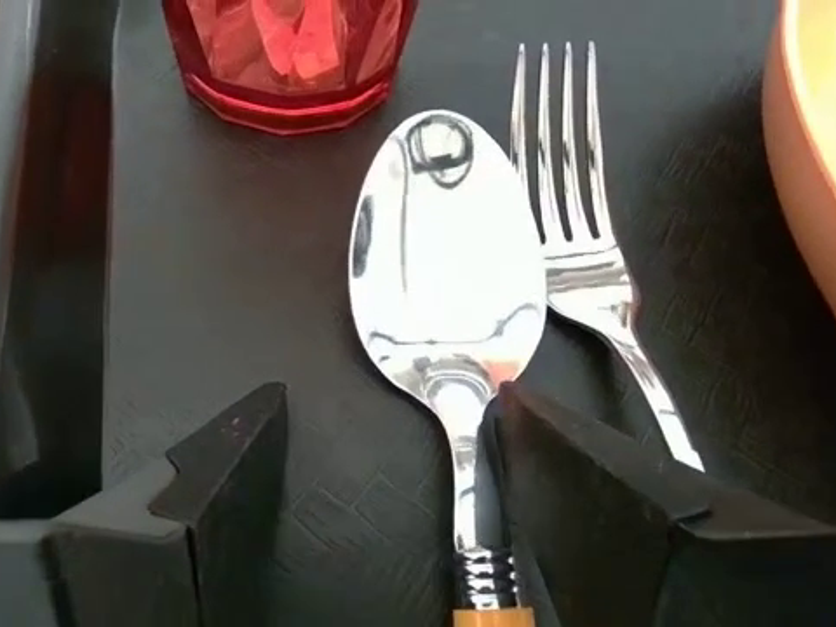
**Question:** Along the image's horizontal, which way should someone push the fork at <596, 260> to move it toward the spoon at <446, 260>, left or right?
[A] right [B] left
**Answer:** B

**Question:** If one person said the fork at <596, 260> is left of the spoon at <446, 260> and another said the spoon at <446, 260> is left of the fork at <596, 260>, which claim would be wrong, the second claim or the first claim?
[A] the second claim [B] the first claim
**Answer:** B

